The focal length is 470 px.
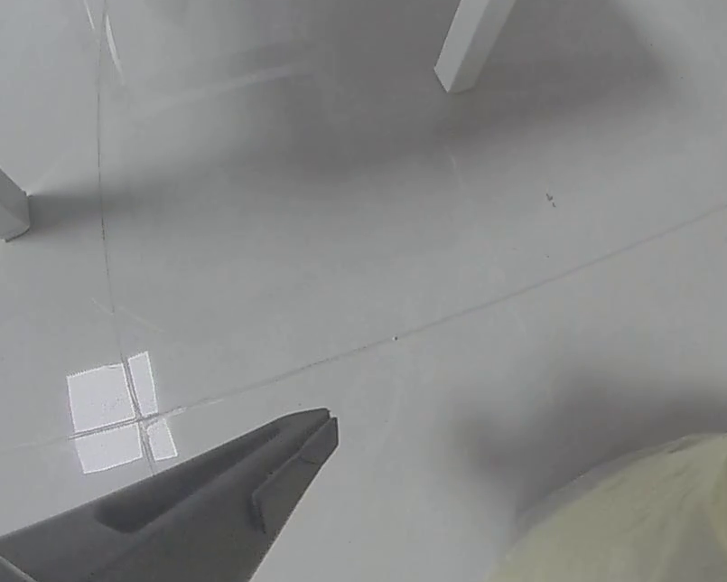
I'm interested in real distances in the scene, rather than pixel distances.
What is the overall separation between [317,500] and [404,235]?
17.3 centimetres

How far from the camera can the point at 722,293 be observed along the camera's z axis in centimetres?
32.6

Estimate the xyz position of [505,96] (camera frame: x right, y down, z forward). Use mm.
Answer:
(111, -160, 352)

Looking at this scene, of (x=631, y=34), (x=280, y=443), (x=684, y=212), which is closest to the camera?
(x=280, y=443)

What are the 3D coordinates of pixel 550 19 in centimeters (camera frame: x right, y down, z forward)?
(17.1, -26.6, 38.2)

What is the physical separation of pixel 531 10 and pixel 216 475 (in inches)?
18.23

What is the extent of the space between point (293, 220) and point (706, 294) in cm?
33.4

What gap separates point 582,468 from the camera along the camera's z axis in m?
0.29

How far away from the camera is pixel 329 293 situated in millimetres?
306

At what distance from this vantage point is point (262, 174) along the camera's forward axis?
32.0 cm

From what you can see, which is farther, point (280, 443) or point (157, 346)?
point (157, 346)

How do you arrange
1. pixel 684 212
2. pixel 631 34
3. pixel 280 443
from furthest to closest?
1. pixel 631 34
2. pixel 684 212
3. pixel 280 443

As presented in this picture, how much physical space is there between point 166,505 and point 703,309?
395 mm

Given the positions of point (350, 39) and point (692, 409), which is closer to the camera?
point (692, 409)

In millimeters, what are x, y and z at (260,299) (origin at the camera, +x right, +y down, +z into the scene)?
(-63, 6, 302)

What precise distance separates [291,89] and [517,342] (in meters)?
0.24

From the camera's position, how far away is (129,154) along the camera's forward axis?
31.6cm

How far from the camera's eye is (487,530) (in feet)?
0.91

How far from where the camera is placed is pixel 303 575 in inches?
10.53

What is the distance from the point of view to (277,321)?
30.0 cm

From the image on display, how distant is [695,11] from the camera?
420 mm

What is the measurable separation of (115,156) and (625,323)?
1.252ft

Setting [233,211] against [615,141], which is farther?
[615,141]
